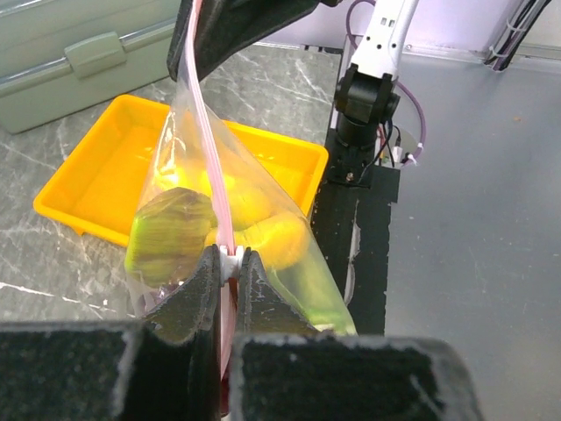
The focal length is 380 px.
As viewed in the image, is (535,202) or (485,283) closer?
(485,283)

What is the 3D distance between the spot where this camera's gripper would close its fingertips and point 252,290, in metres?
0.050

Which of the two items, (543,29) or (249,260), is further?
(543,29)

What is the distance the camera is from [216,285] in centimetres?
10.4

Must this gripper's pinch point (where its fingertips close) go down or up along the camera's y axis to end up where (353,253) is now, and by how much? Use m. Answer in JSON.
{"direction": "down", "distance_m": 0.044}

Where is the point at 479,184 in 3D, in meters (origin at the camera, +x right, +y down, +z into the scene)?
(0.316, -0.041, 0.625)

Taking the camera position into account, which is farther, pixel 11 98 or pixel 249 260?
pixel 11 98

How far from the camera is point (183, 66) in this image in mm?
150

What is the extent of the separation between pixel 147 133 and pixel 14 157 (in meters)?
0.237

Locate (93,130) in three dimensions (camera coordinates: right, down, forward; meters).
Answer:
(-0.299, -0.128, 0.582)

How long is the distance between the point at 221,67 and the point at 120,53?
0.674ft

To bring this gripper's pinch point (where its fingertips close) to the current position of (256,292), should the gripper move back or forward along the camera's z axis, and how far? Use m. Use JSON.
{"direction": "back", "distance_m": 0.051}

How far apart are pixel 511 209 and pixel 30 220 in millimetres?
748

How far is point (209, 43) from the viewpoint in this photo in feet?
0.505

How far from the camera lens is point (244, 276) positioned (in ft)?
0.361

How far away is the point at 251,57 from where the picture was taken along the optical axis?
0.777m

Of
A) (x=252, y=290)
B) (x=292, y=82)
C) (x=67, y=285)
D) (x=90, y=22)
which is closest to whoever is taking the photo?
(x=252, y=290)

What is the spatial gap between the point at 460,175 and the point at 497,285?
0.185 m

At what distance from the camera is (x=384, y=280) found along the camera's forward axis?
0.531 m

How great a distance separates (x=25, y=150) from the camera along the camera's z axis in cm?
63.6

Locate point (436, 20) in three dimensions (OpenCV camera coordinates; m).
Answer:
(0.305, -0.372, 0.762)

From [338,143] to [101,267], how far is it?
419 millimetres

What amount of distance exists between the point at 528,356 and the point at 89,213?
0.637 meters

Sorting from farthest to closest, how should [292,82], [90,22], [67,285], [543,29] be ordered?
[543,29]
[292,82]
[90,22]
[67,285]

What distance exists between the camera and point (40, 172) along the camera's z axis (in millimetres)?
613

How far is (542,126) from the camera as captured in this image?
27.35 inches

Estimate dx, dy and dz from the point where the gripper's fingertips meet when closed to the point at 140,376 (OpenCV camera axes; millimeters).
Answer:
(4, -3, -114)
